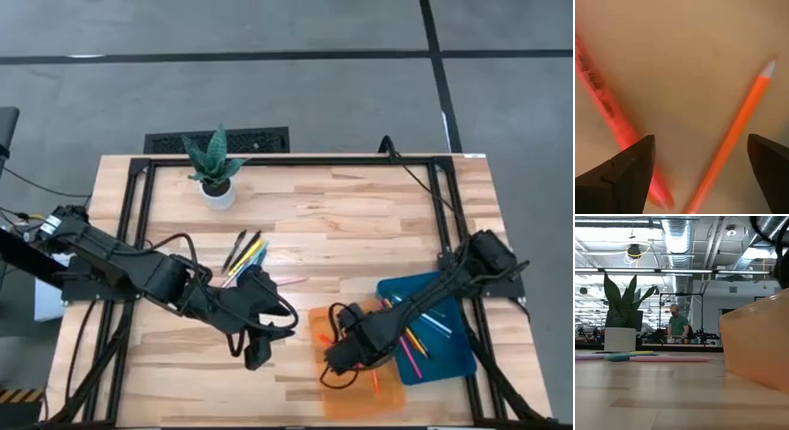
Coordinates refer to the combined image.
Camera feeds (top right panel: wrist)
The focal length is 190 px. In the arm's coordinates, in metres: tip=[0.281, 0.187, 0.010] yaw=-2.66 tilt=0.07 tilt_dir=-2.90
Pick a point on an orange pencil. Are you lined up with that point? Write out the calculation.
Orange pencil: pixel (737, 128)
Spot straight below the gripper: (697, 126)
Gap right in the image ≈ 0.027 m
Gap up in the image ≈ -0.002 m
Image right, in the arm's axes = (cos(yaw), sin(yaw)) = (cos(-2.66), sin(-2.66)) = (-0.886, -0.463)
Image up, in the arm's axes = (-sin(yaw), cos(yaw)) = (0.463, -0.886)
Move = gap right · image right + gap up · image up = 0.027 · (-0.886, -0.463) + (-0.002) · (0.463, -0.886) = (-0.025, -0.011) m
Goal = tip + move = (0.281, 0.187) + (-0.025, -0.011) = (0.256, 0.176) m
Distance to move = √((-0.025)² + (-0.011)²) = 0.027 m
Lined up (within 0.02 m)? 0.027 ≥ 0.02, so no
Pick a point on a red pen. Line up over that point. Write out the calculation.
Red pen: pixel (587, 75)
Spot straight below the gripper: (697, 126)
Gap right in the image ≈ -0.062 m
Gap up in the image ≈ 0.035 m
Image right, in the arm's axes = (cos(yaw), sin(yaw)) = (cos(-2.66), sin(-2.66)) = (-0.886, -0.463)
Image up, in the arm's axes = (-sin(yaw), cos(yaw)) = (0.463, -0.886)
Move = gap right · image right + gap up · image up = -0.062 · (-0.886, -0.463) + 0.035 · (0.463, -0.886) = (0.071, -0.002) m
Goal = tip + move = (0.281, 0.187) + (0.071, -0.002) = (0.352, 0.185) m
Distance to move = √(0.071² + (-0.002)²) = 0.071 m
Lined up before the move (within 0.02 m)? 0.071 ≥ 0.02, so no
